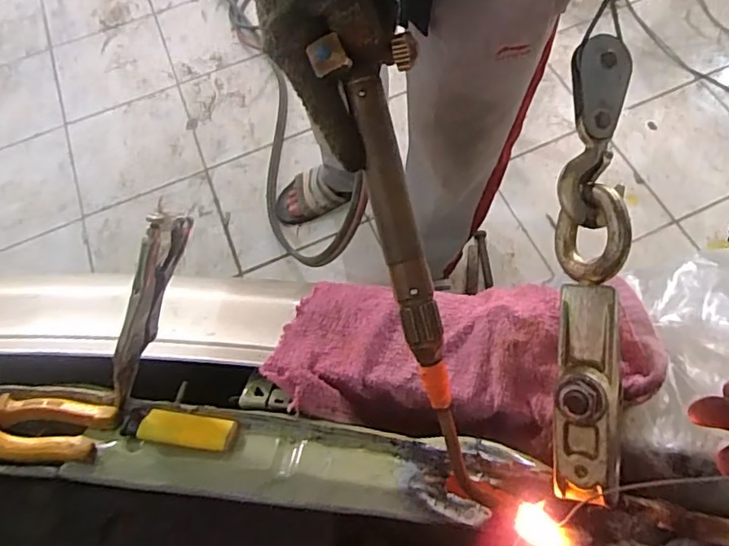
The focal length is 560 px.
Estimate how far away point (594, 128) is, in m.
0.392
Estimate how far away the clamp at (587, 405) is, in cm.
35.8
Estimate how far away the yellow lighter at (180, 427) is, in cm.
40.6
